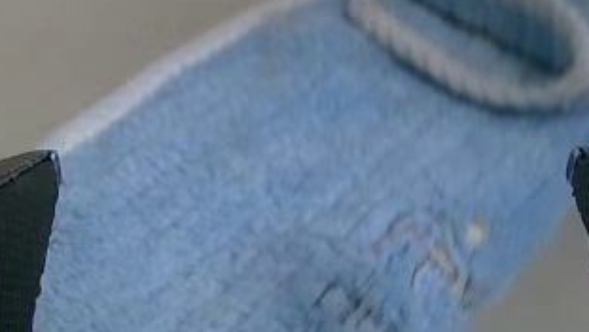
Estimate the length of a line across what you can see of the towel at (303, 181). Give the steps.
Real size ≈ 11.0 cm
Edges: (144, 72), (483, 305)
Apparent size = √((483 − 144)² + (305 − 72)²) = 411 px
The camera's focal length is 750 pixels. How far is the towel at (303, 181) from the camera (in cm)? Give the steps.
Depth = focal length × real size ÷ apparent size = 750 × 11.0 ÷ 411 = 20.1 cm
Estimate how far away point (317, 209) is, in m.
0.183
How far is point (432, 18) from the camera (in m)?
0.256
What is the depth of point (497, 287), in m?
0.178
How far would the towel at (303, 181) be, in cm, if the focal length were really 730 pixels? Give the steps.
Depth = focal length × real size ÷ apparent size = 730 × 11.0 ÷ 411 = 19.5 cm
